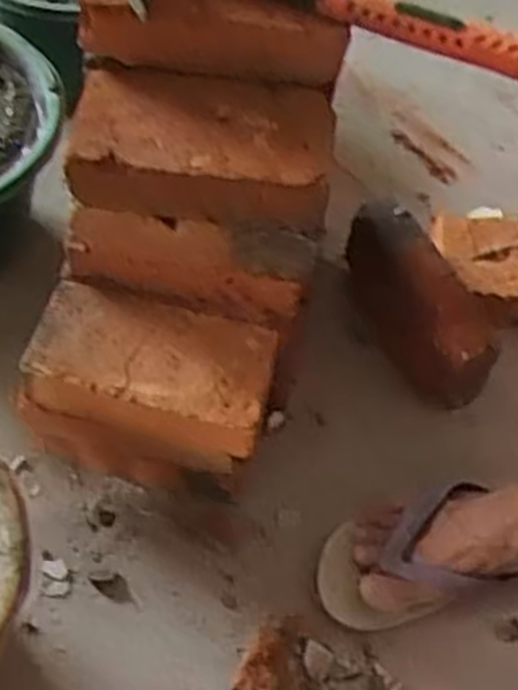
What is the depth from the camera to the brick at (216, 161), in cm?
68.0
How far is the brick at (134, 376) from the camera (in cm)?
76.6
